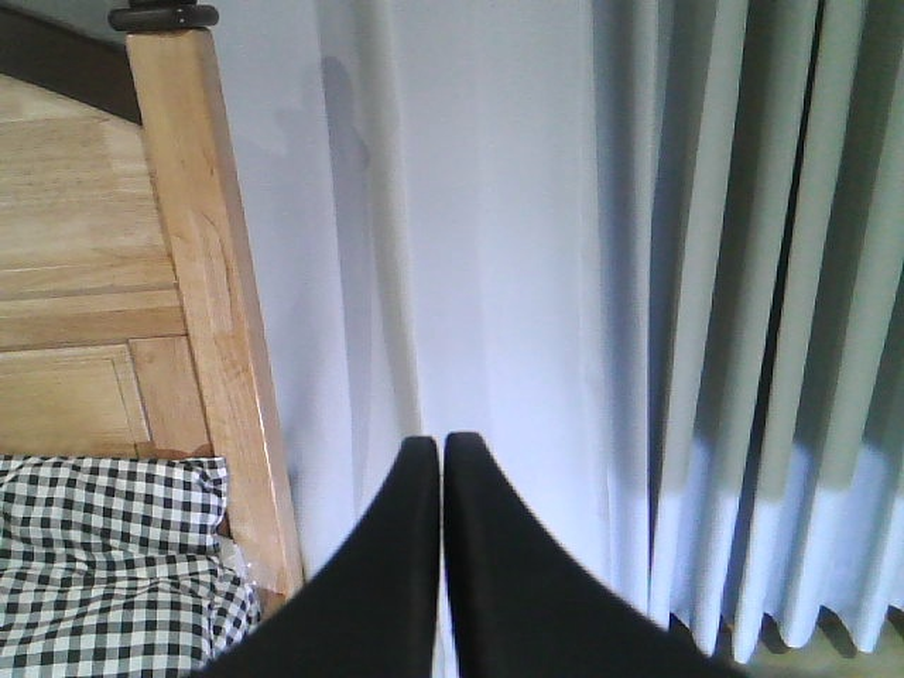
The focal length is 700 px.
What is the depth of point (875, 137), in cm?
86.6
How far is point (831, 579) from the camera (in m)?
1.155
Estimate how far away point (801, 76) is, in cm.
81.2
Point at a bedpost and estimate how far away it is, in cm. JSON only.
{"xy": [174, 62], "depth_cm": 60.5}
